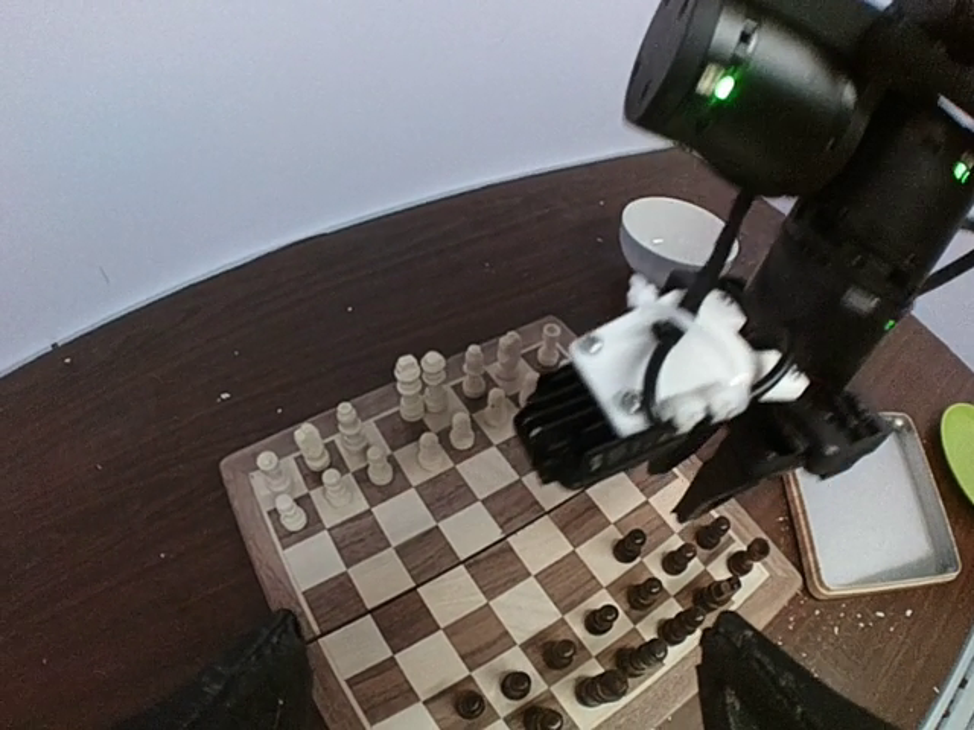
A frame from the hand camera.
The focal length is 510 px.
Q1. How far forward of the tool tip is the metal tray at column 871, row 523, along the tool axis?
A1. Around 0.194 meters forward.

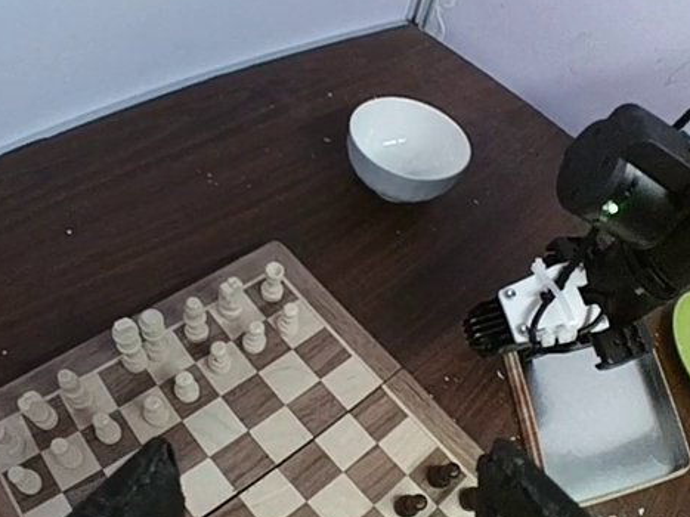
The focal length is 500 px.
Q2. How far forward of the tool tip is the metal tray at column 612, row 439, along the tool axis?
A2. Around 0.174 meters forward.

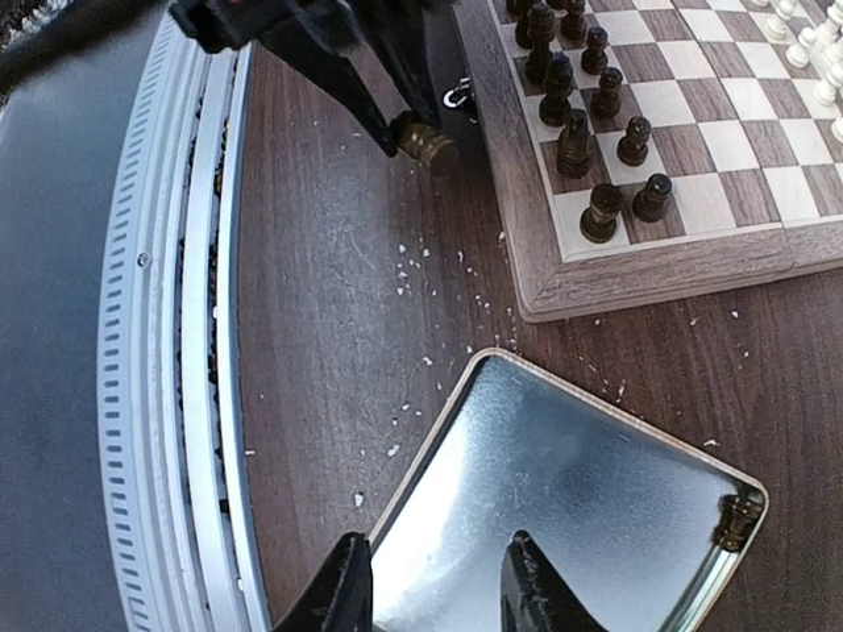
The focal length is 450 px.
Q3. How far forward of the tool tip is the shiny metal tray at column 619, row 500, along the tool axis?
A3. Around 0.073 meters forward.

